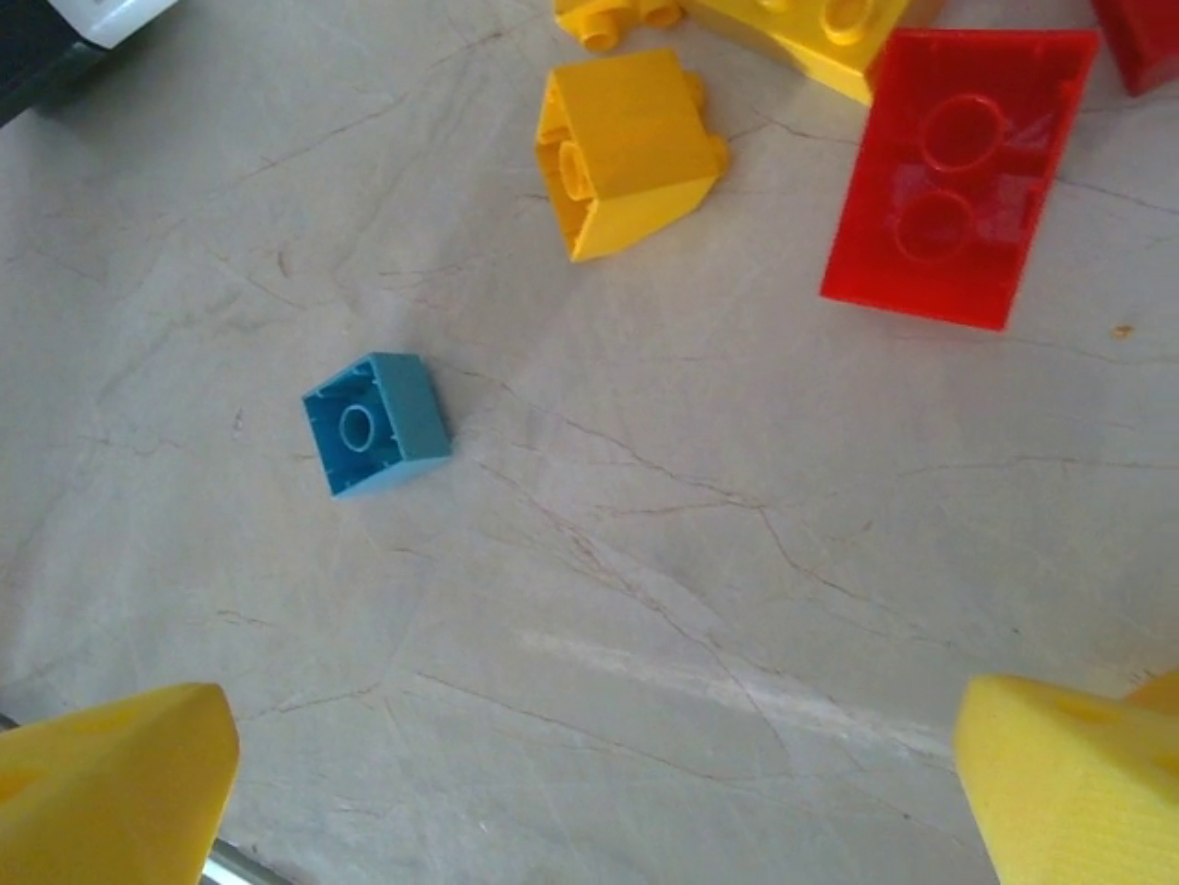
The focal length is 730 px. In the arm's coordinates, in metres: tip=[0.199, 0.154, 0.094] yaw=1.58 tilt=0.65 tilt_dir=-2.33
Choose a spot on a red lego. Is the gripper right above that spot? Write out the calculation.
Red lego: at (977, 106)
Spot straight below the gripper: (767, 586)
Offset right in the image: about 0.044 m
Offset up in the image: about 0.091 m
Image right, in the arm's axes = (cos(yaw), sin(yaw)) = (cos(1.58), sin(1.58)) = (-0.009, 1.000)
Image up, in the arm's axes = (-sin(yaw), cos(yaw)) = (-1.000, -0.009)
Move = offset right * image right + offset up * image up = 0.044 * (-0.009, 1.000) + 0.091 * (-1.000, -0.009) = (-0.091, 0.043) m
Target = tip + move = (0.199, 0.154) + (-0.091, 0.043) = (0.108, 0.197) m
Distance to move = sqrt((-0.091)^2 + 0.043^2) = 0.101 m
Lined up (within 0.02 m)? 0.101 >= 0.02, so no
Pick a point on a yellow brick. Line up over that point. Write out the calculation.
Yellow brick: at (833, 37)
Spot straight below the gripper: (767, 586)
Offset right in the image: about 0.021 m
Offset up in the image: about 0.109 m
Image right, in the arm's axes = (cos(yaw), sin(yaw)) = (cos(1.58), sin(1.58)) = (-0.009, 1.000)
Image up, in the arm's axes = (-sin(yaw), cos(yaw)) = (-1.000, -0.009)
Move = offset right * image right + offset up * image up = 0.021 * (-0.009, 1.000) + 0.109 * (-1.000, -0.009) = (-0.109, 0.020) m
Target = tip + move = (0.199, 0.154) + (-0.109, 0.020) = (0.090, 0.174) m
Distance to move = sqrt((-0.109)^2 + 0.020^2) = 0.111 m
Already lined up (within 0.02 m)? 0.111 >= 0.02, so no
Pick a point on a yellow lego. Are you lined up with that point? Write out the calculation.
Yellow lego: at (629, 155)
Spot straight below the gripper: (767, 586)
Offset right in the image: about -0.020 m
Offset up in the image: about 0.093 m
Image right, in the arm's axes = (cos(yaw), sin(yaw)) = (cos(1.58), sin(1.58)) = (-0.009, 1.000)
Image up, in the arm's axes = (-sin(yaw), cos(yaw)) = (-1.000, -0.009)
Move = offset right * image right + offset up * image up = -0.020 * (-0.009, 1.000) + 0.093 * (-1.000, -0.009) = (-0.093, -0.021) m
Target = tip + move = (0.199, 0.154) + (-0.093, -0.021) = (0.106, 0.133) m
Distance to move = sqrt((-0.093)^2 + (-0.021)^2) = 0.095 m
Lined up (within 0.02 m)? 0.095 >= 0.02, so no
